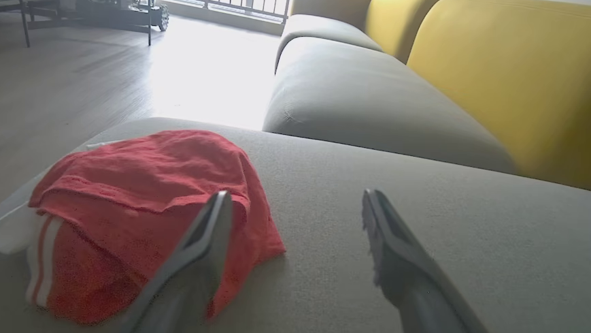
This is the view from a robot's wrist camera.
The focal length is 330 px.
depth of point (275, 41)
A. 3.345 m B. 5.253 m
A

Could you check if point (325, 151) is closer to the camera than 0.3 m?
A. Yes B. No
B

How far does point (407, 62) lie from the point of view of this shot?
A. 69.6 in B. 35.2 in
A

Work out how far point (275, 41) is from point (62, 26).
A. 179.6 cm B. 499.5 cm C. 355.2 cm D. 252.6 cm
A

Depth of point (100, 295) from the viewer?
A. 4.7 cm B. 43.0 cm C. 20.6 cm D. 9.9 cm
C

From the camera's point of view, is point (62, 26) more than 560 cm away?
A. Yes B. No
B

